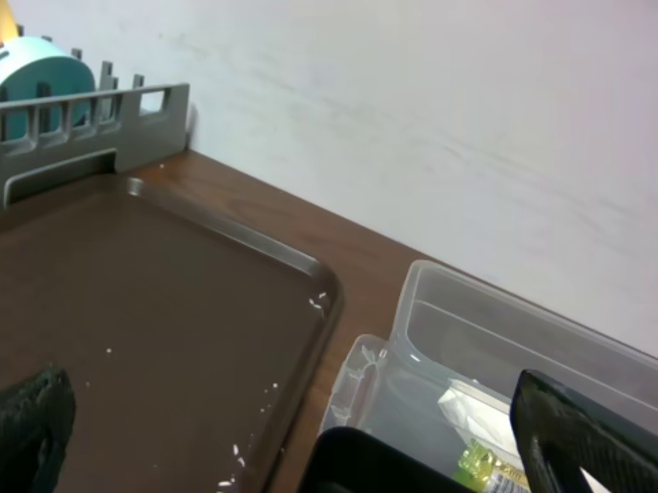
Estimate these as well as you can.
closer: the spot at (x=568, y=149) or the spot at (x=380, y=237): the spot at (x=568, y=149)
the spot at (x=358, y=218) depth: 635 mm
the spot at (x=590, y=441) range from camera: 75 mm
